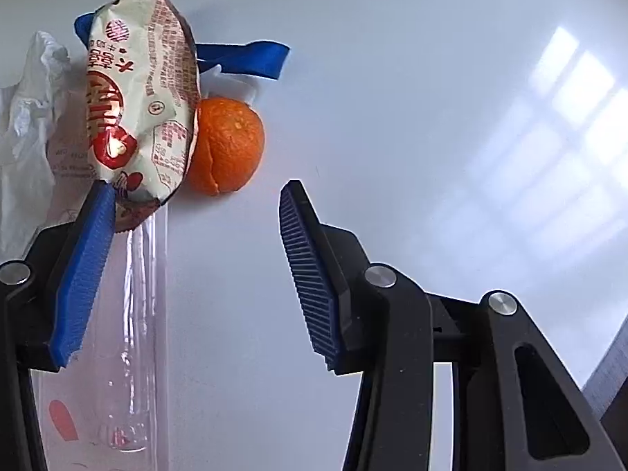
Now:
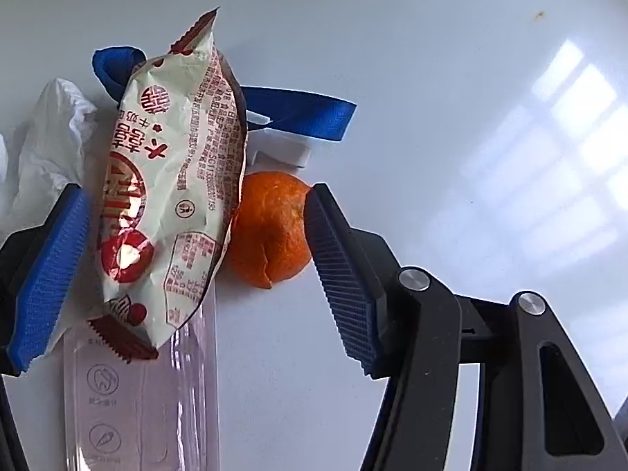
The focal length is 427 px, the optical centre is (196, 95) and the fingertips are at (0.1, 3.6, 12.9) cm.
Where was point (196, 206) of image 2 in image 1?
[165, 104]
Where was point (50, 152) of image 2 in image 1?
[32, 90]
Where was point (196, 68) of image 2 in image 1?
[147, 3]
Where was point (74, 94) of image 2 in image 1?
[47, 38]
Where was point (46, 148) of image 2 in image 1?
[30, 89]
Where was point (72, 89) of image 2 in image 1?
[46, 36]
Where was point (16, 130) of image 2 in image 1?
[9, 87]
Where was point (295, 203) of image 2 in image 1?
[238, 117]
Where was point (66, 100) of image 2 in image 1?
[41, 44]
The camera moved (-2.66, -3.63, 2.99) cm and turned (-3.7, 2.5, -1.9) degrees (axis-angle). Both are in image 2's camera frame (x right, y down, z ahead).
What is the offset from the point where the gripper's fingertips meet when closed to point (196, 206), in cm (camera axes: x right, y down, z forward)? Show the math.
Match in image 1: (165, 104)
Lens distortion: small
With the camera's turn undone = (165, 104) rotated by (3.7, -2.5, 1.9) degrees = (146, 75)
Disparity in y = 75 - 206 = -131 px
Pixels from centre = 75 - 95 = -20 px
Depth = (focal length * move down - pixels from centre * move ahead) / disparity = (427 * (-3.63) - (-20) * 2.99) / (-131) = (-1550.01 - (-59.8)) / (-131) = -1490.21 / (-131) = 11.4 cm
Right of the camera = (x - centre x) * depth / focal length = (196 - 196) * 11.4 / 427 = 0.0 cm
Down from the camera = (y - centre y) * depth / focal length = (206 - 95) * 11.4 / 427 = 3.0 cm
From the fingertips = (right, down, depth) - fingertips = (0.0, 3.0, 11.4) - (0.1, 3.6, 12.9) = (-0.1, -0.6, -1.5) cm
Between the fingers? maybe
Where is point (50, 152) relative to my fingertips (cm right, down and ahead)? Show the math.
Match in image 1: (32, 90)
Lens distortion: small
With the camera's turn undone = (32, 90) rotated by (3.7, -2.5, 1.9) degrees = (10, 56)
Disparity in y = 56 - 152 = -96 px
Pixels from centre = 56 - 95 = -39 px
Depth = (focal length * move down - pixels from centre * move ahead) / disparity = (427 * (-3.63) - (-39) * 2.99) / (-96) = (-1550.01 - (-116.61)) / (-96) = -1433.4 / (-96) = 14.9 cm
Right of the camera ~ -5.4 cm
Down from the camera ~ 2.1 cm
From the fingertips = (right, down, depth) - fingertips = (-5.4, 2.1, 14.9) - (0.1, 3.6, 12.9) = (-5.5, -1.5, 2.0) cm
Between the fingers? no
